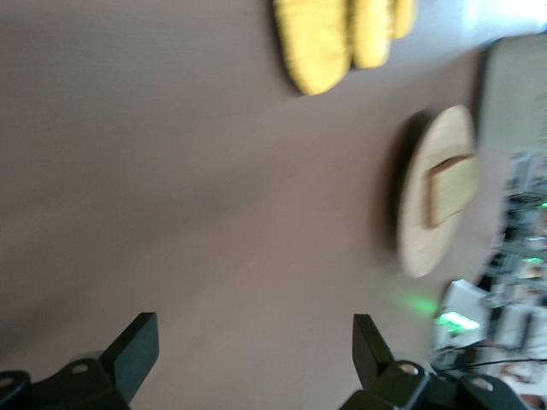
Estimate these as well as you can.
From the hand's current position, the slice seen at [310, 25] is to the right.
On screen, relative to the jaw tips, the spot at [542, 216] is higher.
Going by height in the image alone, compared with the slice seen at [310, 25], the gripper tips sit lower.
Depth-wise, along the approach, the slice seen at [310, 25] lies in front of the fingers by 14.1 cm.
